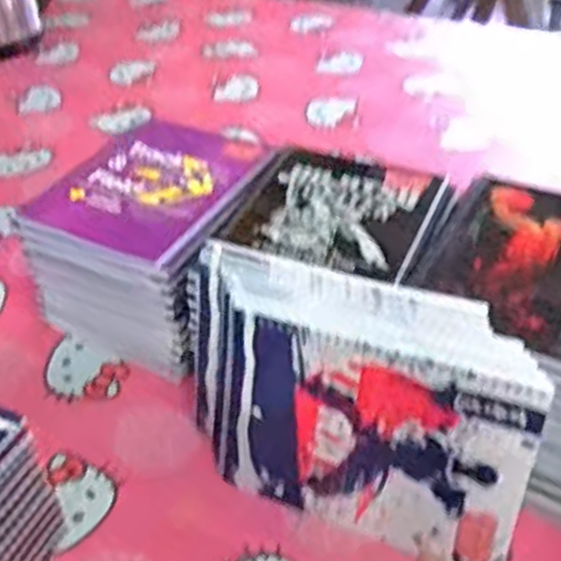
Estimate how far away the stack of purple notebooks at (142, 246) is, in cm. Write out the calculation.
Edge pixels: (173, 123), (84, 345)
True size ≈ 21.9 cm
Size in the image = √((173 − 84)² + (345 − 123)²) = 239 px
Focal length ≈ 780 px
Depth = focal length × true size ÷ size in the image = 780 × 21.9 ÷ 239 = 71.5 cm
